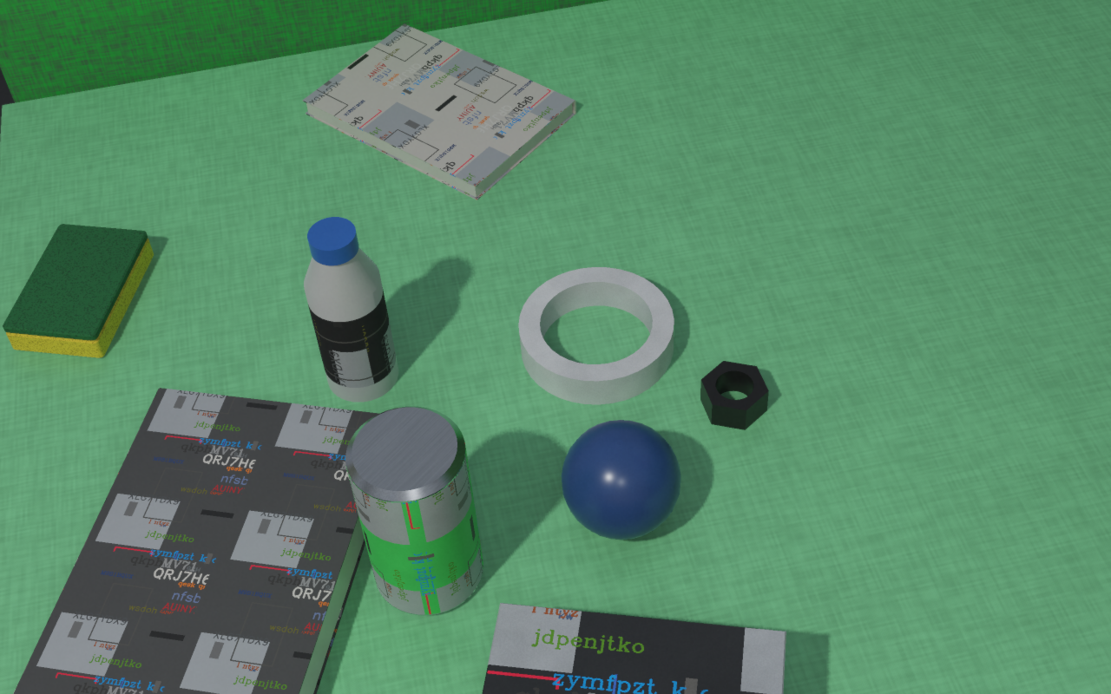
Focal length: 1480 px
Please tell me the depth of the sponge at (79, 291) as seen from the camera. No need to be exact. 1.04 metres
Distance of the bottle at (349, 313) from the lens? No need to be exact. 0.93 metres
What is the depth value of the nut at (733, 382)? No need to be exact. 0.98 metres
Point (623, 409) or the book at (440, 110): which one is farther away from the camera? The book at (440, 110)
